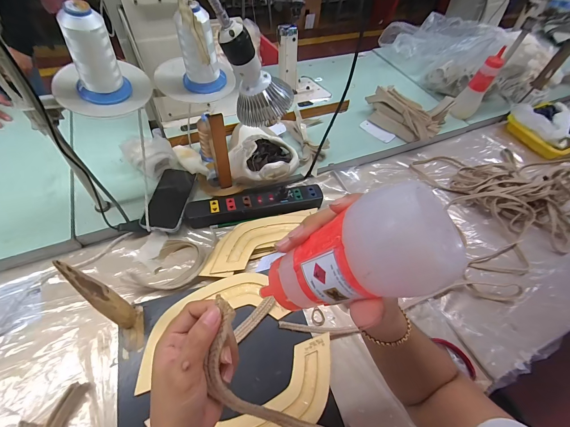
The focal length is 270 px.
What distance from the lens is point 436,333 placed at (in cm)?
50.7

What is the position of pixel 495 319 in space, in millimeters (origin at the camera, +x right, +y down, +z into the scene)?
(406, 204, 524)

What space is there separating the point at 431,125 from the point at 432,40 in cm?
45.1

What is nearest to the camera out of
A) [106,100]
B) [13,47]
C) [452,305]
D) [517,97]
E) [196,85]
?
[106,100]

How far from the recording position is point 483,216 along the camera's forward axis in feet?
2.17

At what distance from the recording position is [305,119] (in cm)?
79.1

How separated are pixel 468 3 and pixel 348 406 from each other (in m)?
1.21

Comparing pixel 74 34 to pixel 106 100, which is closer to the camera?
pixel 74 34

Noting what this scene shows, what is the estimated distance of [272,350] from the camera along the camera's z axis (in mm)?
452

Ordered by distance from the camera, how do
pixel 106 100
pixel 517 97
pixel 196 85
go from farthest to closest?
pixel 517 97 → pixel 196 85 → pixel 106 100

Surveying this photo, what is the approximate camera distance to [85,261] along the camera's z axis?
0.53 meters

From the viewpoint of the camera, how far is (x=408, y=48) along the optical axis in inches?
38.60

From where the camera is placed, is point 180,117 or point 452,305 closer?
point 452,305

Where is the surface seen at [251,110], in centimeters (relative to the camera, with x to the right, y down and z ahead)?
(-4.9, -15.1, 39.7)

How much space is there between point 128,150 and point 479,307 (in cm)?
80.4

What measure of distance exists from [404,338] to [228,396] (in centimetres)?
17.3

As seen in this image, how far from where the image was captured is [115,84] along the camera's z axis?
15.69 inches

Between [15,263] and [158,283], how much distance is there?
0.27 metres

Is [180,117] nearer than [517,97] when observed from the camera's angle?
Yes

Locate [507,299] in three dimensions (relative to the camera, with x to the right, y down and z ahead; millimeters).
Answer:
(450, 175, 550)

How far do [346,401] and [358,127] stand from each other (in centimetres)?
68.2

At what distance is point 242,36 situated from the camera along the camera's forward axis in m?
0.32

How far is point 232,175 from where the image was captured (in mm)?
607
